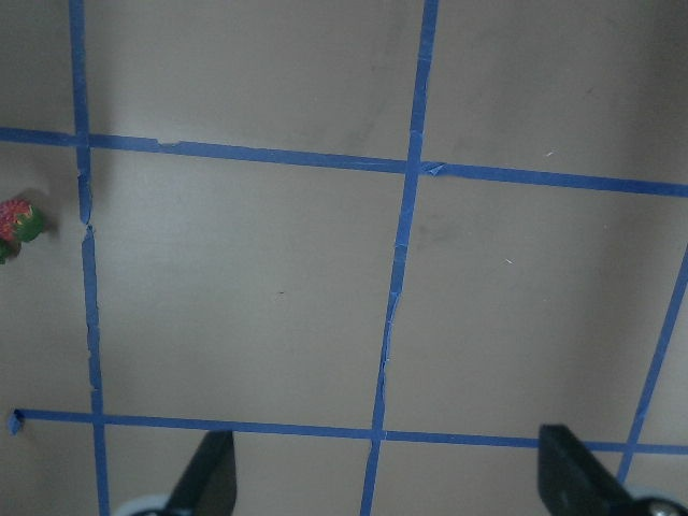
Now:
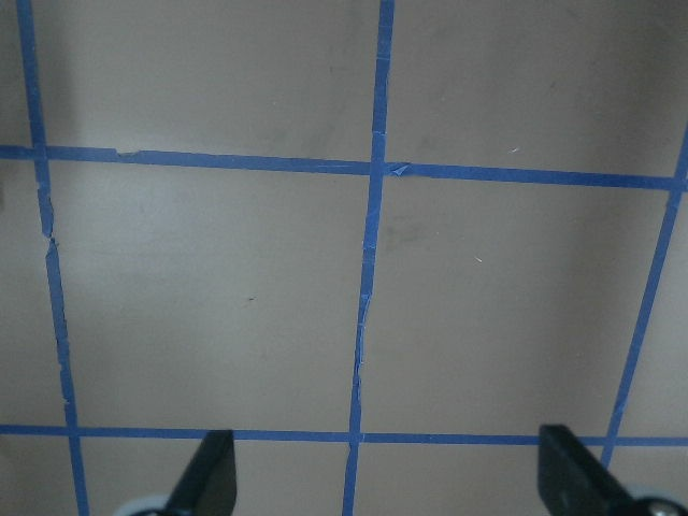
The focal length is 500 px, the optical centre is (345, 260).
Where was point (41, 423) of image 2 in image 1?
[67, 409]
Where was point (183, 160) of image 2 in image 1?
[222, 153]
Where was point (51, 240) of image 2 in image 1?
[88, 227]
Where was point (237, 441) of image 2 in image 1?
[256, 436]
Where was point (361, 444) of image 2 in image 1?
[383, 442]
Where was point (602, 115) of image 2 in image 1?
[637, 122]
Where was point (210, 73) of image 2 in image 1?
[254, 68]
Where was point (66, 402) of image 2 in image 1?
[93, 389]
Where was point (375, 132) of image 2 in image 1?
[413, 132]
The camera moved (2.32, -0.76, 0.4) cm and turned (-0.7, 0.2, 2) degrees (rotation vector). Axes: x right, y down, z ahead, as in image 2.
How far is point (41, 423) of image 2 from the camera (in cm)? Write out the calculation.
Match in image 1: (67, 409)
Lens distortion: small
Without the rotation = (67, 409) rotated by (0.7, -0.2, -2) degrees = (71, 412)
Parallax in x = 71 - 41 = 30 px
Pixels from centre = 71 - 345 = -274 px
Depth = (focal length × move right - pixels from centre × move ahead) / parallax = (500 × 2.32 - (-274) × 0.4) / 30 = (1160 - (-109.6)) / 30 = 1269.6 / 30 = 42.3 cm
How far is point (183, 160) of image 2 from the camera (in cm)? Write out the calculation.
Match in image 1: (222, 153)
Lens distortion: small
Without the rotation = (222, 153) rotated by (0.7, -0.2, -2) degrees = (216, 151)
Parallax in x = 216 - 183 = 33 px
Pixels from centre = 216 - 345 = -129 px
Depth = (focal length × move right - pixels from centre × move ahead) / parallax = (500 × 2.32 - (-129) × 0.4) / 33 = (1160 - (-51.6)) / 33 = 1211.6 / 33 = 36.7 cm
